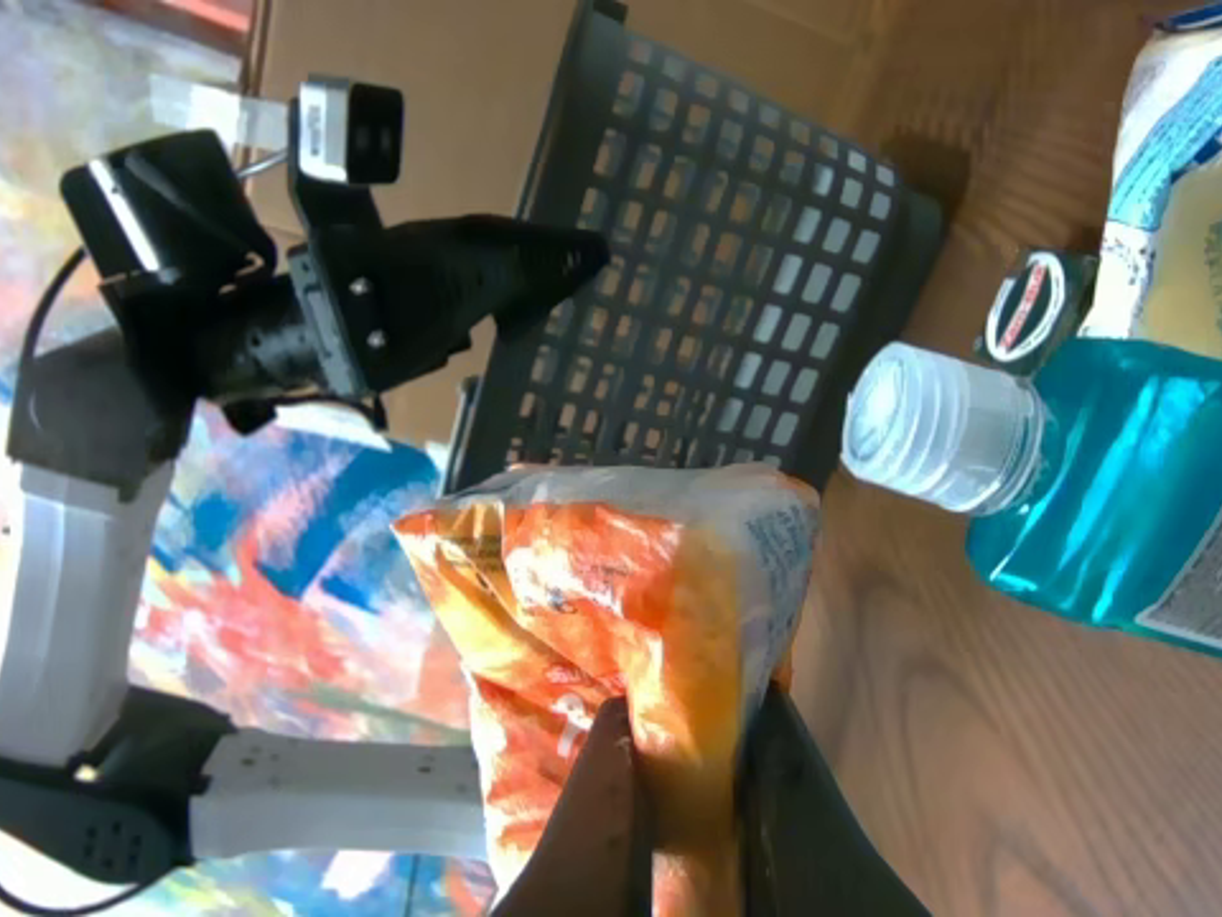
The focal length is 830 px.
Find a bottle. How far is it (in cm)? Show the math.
Position in the image: (1215, 518)
Edges: (1139, 633), (1219, 362)
Span in the image = √((1219 − 1139)² + (633 − 362)²) = 283 px
True span ≈ 6.6 cm
Distance from the camera = focal length × true span ÷ span in the image = 830 × 6.6 ÷ 283 = 19.4 cm
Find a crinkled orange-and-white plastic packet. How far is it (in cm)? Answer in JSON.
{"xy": [614, 576], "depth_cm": 8.3}
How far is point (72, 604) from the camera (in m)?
0.407
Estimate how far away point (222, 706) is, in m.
1.146
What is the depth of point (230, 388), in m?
0.387
